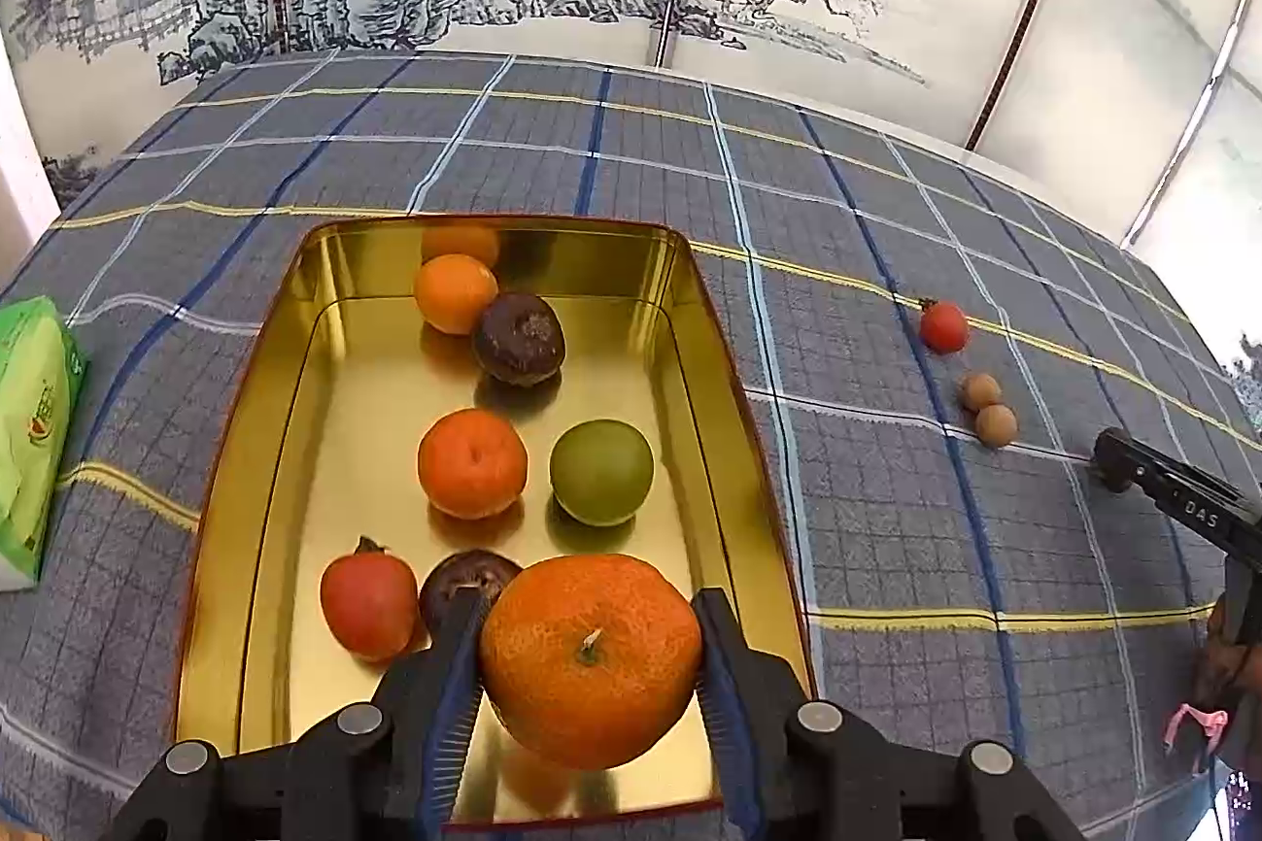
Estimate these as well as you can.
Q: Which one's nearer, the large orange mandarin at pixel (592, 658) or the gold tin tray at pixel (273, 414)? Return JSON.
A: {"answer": "large orange mandarin"}
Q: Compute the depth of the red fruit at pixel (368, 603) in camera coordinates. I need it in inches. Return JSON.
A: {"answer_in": 6.6}
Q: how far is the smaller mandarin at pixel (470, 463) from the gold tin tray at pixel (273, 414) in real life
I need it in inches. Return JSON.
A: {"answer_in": 3.4}
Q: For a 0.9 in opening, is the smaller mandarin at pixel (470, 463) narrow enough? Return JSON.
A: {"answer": false}
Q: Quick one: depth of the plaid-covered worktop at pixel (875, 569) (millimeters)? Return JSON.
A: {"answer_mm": 227}
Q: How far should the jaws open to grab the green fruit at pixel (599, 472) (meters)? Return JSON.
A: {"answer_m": 0.037}
